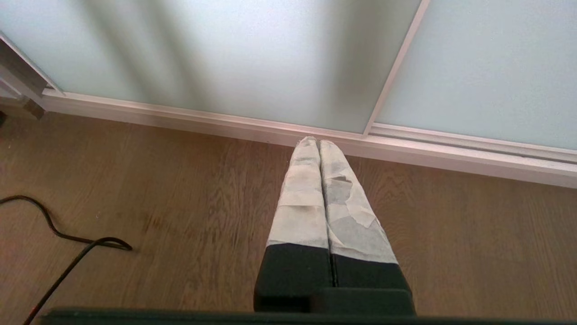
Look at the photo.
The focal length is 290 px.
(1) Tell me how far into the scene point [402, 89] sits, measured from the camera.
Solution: I'd say 57.3cm.
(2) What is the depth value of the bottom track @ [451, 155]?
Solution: Estimated at 71.7cm.
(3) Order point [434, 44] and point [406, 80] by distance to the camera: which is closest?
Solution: Point [434, 44] is closer.
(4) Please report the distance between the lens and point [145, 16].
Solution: 50.2cm.
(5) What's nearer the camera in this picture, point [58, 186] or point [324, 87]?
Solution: It's point [324, 87].
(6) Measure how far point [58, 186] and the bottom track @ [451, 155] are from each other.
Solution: Estimated: 98.6cm.
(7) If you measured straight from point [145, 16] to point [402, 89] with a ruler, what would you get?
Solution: Approximately 49.5cm.
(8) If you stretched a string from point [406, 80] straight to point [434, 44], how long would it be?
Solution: Around 8.7cm, point to point.
